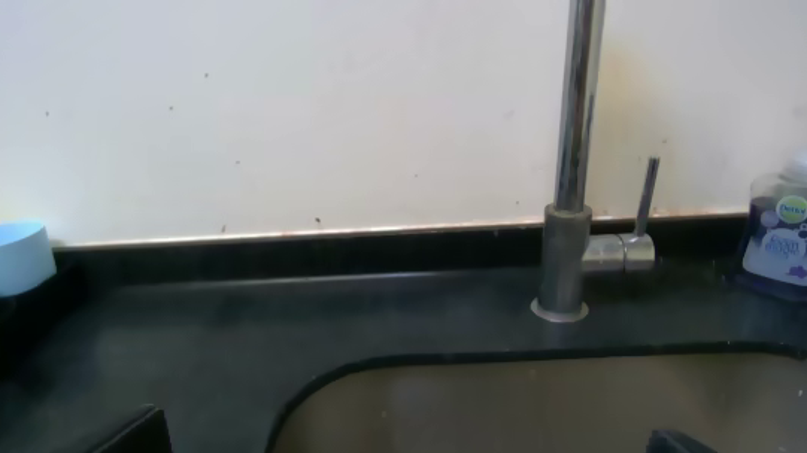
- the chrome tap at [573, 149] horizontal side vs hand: Right.
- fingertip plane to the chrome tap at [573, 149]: 28.8 cm.
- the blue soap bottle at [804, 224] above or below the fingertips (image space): Above.
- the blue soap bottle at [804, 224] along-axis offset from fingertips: 26.6 cm.
